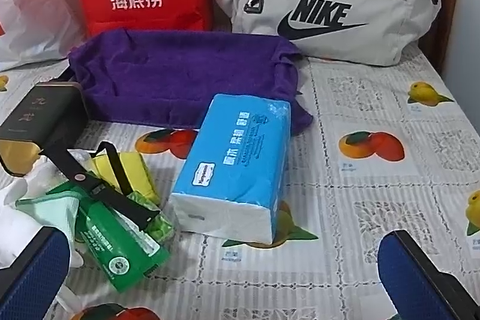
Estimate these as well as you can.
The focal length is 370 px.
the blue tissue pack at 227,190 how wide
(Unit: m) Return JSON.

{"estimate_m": 0.090}

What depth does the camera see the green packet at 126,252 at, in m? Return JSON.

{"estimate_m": 0.290}

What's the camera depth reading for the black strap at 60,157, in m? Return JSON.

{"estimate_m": 0.351}

